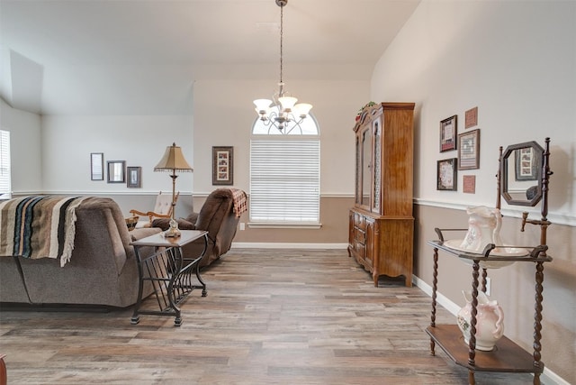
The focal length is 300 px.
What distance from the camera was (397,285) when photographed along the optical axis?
3.28 m

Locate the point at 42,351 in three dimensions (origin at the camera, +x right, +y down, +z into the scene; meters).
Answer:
(-1.62, 1.05, 1.95)

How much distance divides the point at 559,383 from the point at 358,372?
1022 mm

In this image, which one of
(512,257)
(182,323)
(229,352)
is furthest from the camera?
(182,323)

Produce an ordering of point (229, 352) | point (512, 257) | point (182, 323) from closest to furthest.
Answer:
point (512, 257) → point (229, 352) → point (182, 323)

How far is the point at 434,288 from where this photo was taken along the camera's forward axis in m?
1.94

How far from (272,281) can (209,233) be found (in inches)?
38.0

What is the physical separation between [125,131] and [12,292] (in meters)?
4.45

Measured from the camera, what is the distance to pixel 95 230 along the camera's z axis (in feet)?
7.34

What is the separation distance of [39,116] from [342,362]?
7.42 metres

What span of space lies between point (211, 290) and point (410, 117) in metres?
2.80

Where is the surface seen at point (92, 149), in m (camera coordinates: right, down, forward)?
(-4.10, -0.90, 6.20)

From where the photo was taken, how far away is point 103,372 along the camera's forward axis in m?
1.74

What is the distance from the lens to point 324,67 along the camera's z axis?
4887 millimetres

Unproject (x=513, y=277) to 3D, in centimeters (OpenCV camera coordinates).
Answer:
(145, 54, 190)

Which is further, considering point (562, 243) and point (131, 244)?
point (131, 244)

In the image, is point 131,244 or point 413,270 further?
point 413,270

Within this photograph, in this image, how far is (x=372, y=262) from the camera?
3320 millimetres

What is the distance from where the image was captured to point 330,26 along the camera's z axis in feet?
12.8

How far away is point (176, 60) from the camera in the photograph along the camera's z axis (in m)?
4.82

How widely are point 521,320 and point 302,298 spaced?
169cm

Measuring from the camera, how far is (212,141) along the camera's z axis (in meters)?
5.17

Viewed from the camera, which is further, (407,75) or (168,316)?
(407,75)
